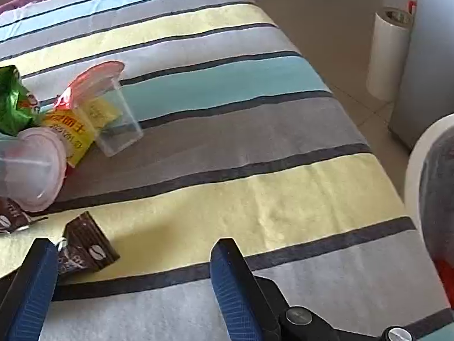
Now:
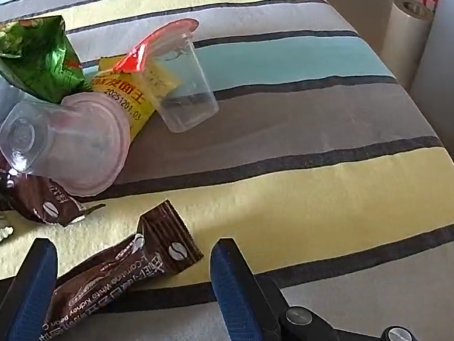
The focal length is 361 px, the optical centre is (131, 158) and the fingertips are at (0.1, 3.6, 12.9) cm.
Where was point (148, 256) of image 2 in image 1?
[69, 255]
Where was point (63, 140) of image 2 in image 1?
[17, 167]
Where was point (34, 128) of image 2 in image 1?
out of view
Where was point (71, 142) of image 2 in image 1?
[22, 168]
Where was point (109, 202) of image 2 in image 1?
[52, 216]
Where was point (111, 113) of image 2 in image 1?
[52, 144]
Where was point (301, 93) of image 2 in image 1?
[225, 115]
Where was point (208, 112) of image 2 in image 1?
[134, 139]
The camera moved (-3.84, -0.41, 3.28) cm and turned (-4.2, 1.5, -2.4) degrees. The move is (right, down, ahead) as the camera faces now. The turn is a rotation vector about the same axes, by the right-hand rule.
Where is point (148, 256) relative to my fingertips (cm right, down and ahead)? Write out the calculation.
Same point in image 1: (69, 255)
Lens distortion: small
Without the rotation = (69, 255) rotated by (4.2, -1.5, 2.4) degrees = (57, 225)
Disparity in x = 57 − 148 = -91 px
Pixels from centre = 57 − 131 = -74 px
Depth = (focal length × move right − pixels from centre × move ahead) ÷ disparity = (361 × (-3.84) − (-74) × 3.28) ÷ (-91) = (-1386.24 − (-242.72)) ÷ (-91) = -1143.52 ÷ (-91) = 12.6 cm
Right of the camera = (x − centre x) × depth ÷ focal length = (148 − 131) × 12.6 ÷ 361 = 0.6 cm
Down from the camera = (y − centre y) × depth ÷ focal length = (256 − 158) × 12.6 ÷ 361 = 3.4 cm
From the fingertips = (right, down, depth) − fingertips = (0.6, 3.4, 12.6) − (0.1, 3.6, 12.9) = (0.5, -0.2, -0.3) cm
Would closing now pinch that exact spot? yes
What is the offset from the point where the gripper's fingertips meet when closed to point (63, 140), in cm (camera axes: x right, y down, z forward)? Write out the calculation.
Same point in image 1: (17, 167)
Lens distortion: too large to triangulate
Estimated depth ≈ 13.9 cm
Right of the camera = (x − centre x) × depth ÷ focal length = (63 − 131) × 13.9 ÷ 361 = -2.6 cm
Down from the camera = (y − centre y) × depth ÷ focal length = (140 − 158) × 13.9 ÷ 361 = -0.7 cm
From the fingertips = (right, down, depth) − fingertips = (-2.6, -0.7, 13.9) − (0.1, 3.6, 12.9) = (-2.7, -4.3, 1.0) cm
Would closing now pinch that exact spot? no
